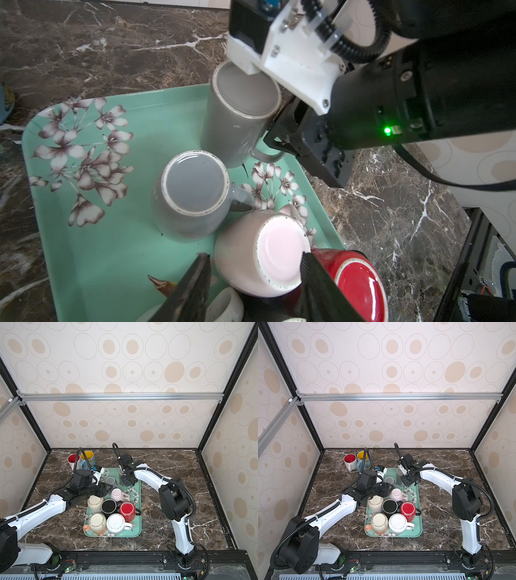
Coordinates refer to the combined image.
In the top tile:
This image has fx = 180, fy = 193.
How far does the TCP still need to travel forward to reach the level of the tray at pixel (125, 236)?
7.8 centimetres
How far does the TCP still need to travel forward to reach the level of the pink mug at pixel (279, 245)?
4.0 centimetres
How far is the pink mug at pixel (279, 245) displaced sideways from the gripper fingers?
right: 1.9 centimetres
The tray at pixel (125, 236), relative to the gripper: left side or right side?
left
